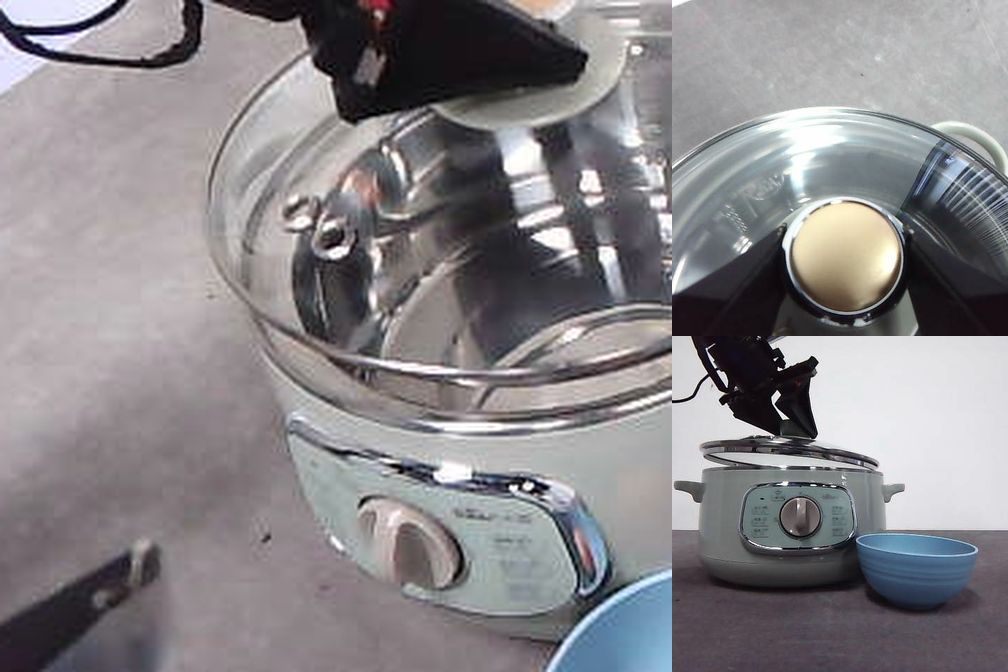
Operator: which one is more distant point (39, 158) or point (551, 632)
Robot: Measured from the camera, the farther of point (39, 158) and point (551, 632) is point (39, 158).
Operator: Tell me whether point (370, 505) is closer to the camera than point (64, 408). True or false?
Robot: true
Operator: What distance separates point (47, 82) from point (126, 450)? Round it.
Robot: The direct distance between point (47, 82) and point (126, 450) works out to 16 inches.
